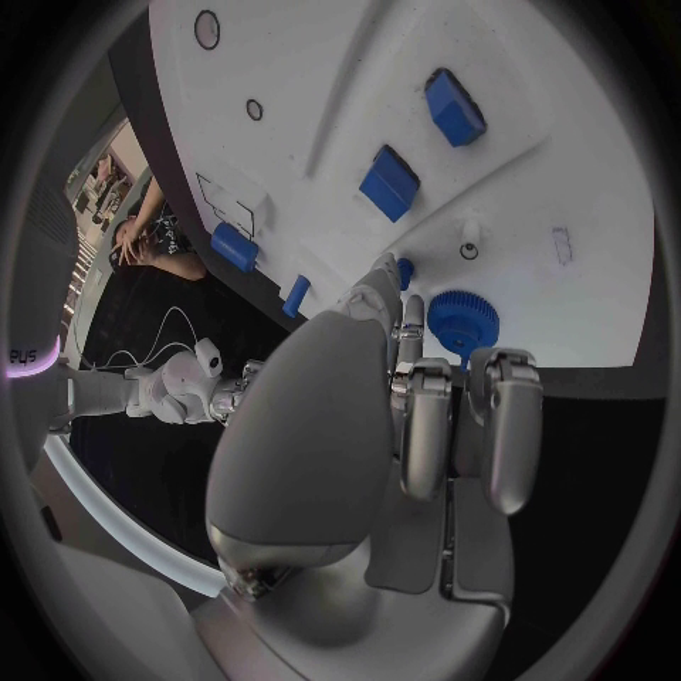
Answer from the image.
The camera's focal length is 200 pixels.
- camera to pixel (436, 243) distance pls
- approximately 11.1 centimeters
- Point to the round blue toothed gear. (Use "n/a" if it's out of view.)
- (464, 321)
